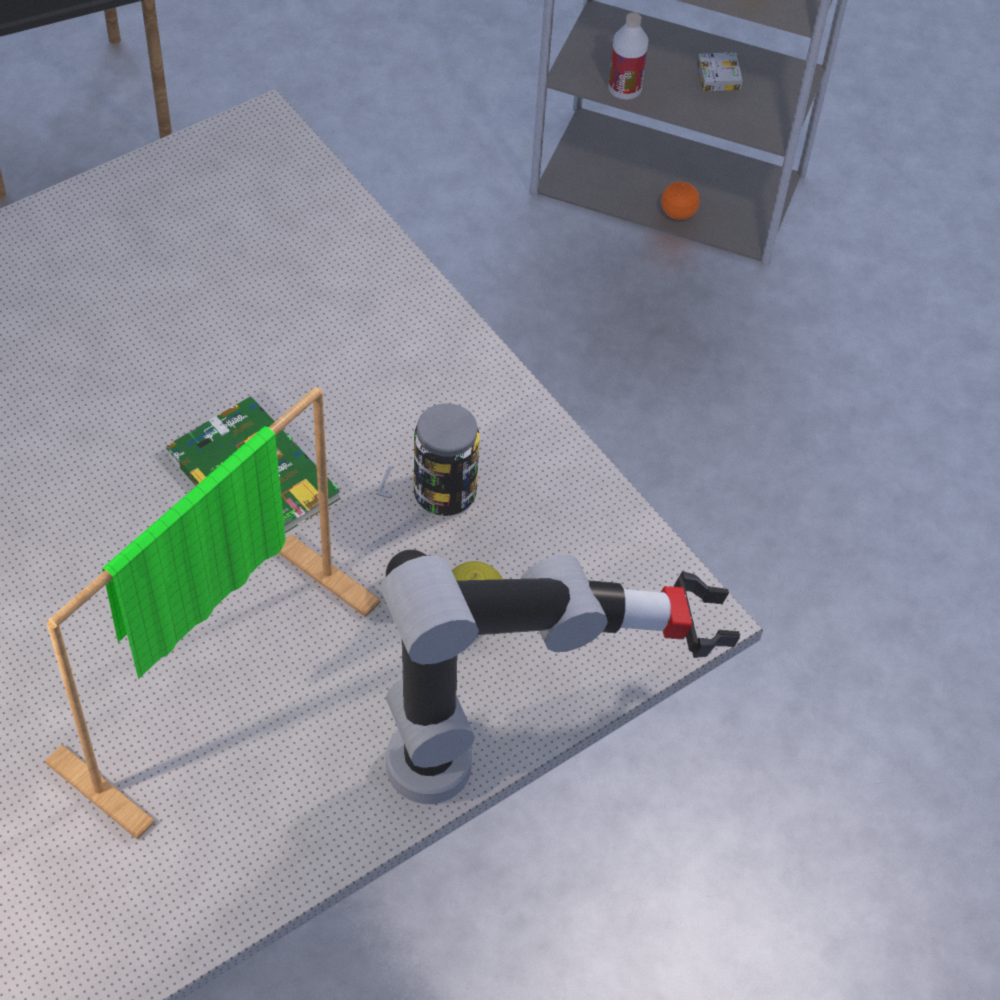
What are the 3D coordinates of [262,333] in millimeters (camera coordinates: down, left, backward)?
(-242, 345, -2815)

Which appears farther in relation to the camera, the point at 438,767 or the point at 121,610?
the point at 438,767

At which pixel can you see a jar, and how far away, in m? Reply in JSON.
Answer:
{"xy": [446, 459], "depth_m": 2.532}

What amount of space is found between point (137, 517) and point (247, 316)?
0.382 m

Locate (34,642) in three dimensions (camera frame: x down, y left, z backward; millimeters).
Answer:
(184, 601, -2498)

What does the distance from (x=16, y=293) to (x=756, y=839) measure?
5.119 ft

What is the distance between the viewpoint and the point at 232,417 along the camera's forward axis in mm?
2700

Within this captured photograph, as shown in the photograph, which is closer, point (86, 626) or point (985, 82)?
point (86, 626)

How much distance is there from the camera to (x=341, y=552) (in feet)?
8.527

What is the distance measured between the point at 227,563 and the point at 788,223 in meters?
2.281

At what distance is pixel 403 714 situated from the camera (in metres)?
2.291

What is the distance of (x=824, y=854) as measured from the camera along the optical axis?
336.9cm

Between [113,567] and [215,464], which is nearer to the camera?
[113,567]

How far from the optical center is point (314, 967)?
321.2cm

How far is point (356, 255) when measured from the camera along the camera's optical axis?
2.911 metres

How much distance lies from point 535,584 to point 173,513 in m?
0.430

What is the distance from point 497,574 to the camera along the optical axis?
8.241ft

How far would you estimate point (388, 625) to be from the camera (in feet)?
8.319
